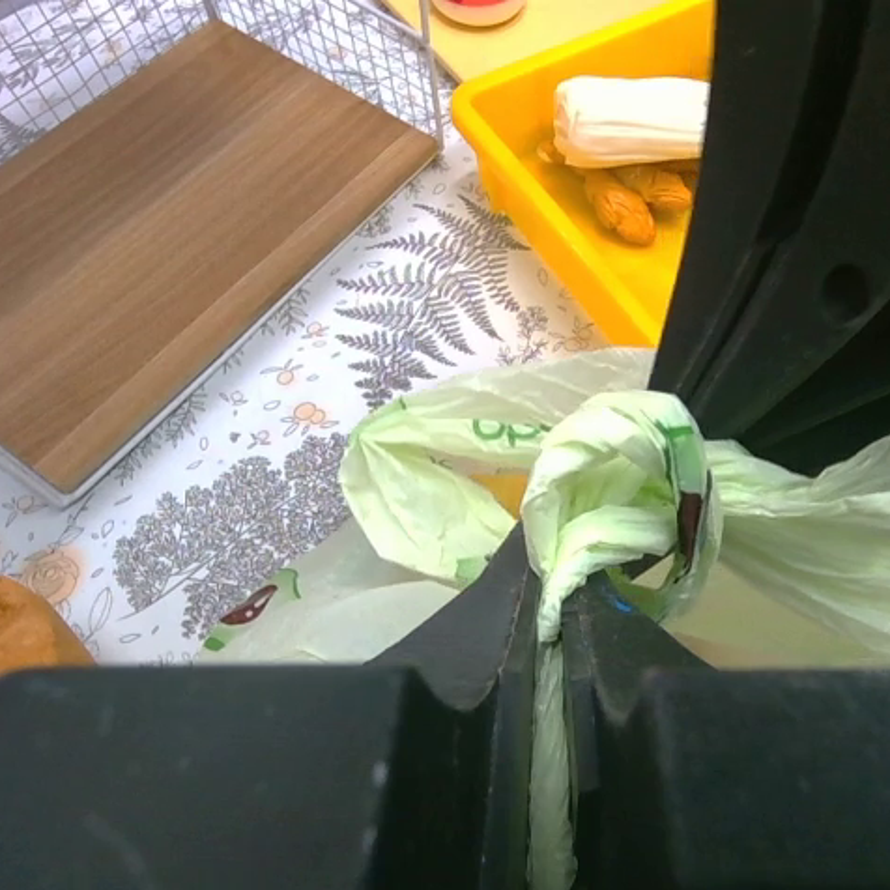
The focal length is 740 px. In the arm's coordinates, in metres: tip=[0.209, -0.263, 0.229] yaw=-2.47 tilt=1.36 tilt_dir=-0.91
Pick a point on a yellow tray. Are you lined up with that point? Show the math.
Yellow tray: at (503, 111)
Where the gripper would land if it went straight down: (550, 544)
Gap right in the image ≈ -0.021 m
Gap up in the image ≈ 0.319 m
Image right, in the arm's axes = (cos(yaw), sin(yaw)) = (cos(-2.47), sin(-2.47)) = (-0.783, -0.622)
Image up, in the arm's axes = (-sin(yaw), cos(yaw)) = (0.622, -0.783)
Move = gap right * image right + gap up * image up = -0.021 * (-0.783, -0.622) + 0.319 * (0.622, -0.783) = (0.215, -0.237) m
New position = tip + move = (0.209, -0.263) + (0.215, -0.237) = (0.424, -0.500) m
Distance to move = sqrt(0.215^2 + (-0.237)^2) = 0.320 m
Lined up (within 0.02 m)? 0.320 >= 0.02, so no
